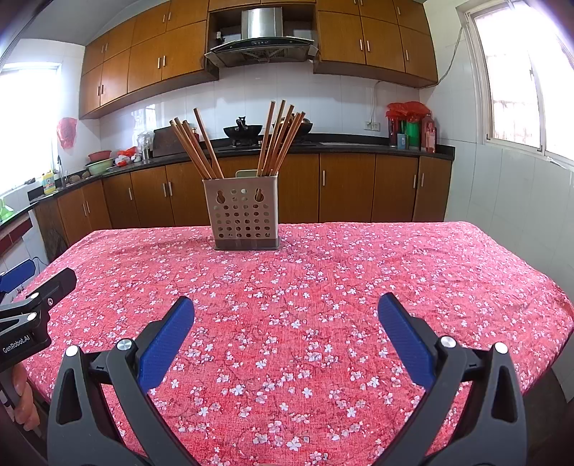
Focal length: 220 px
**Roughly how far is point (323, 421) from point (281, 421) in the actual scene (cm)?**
4 cm.

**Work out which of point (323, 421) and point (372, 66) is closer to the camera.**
Point (323, 421).

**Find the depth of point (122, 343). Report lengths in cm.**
6 cm.

